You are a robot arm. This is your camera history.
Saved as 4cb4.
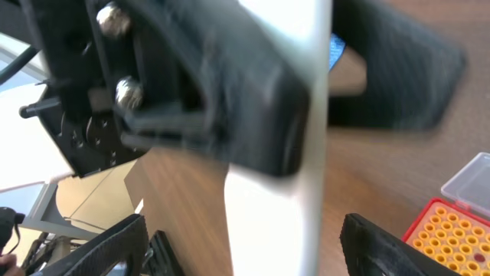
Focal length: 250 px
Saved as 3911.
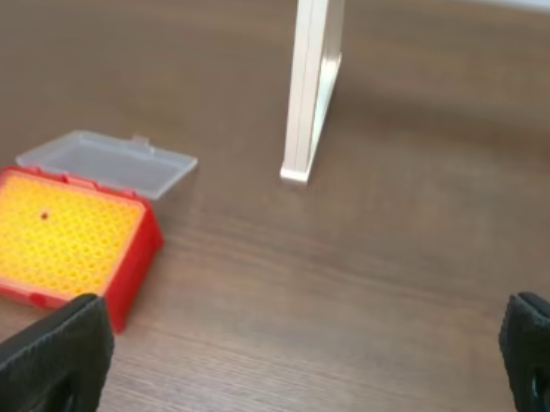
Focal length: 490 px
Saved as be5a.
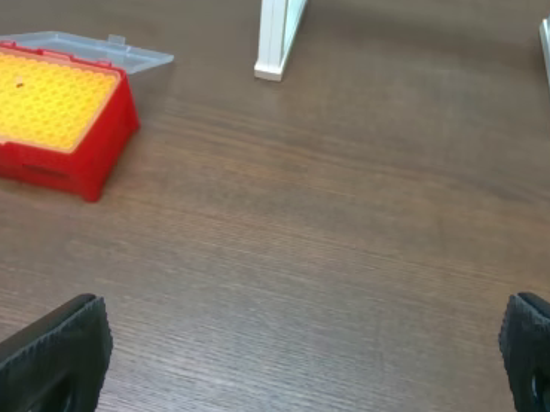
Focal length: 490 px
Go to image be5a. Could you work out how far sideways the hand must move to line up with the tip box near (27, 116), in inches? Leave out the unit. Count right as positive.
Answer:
-7.8
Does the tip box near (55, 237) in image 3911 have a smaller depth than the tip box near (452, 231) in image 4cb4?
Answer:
No
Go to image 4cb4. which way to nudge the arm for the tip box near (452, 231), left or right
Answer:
right
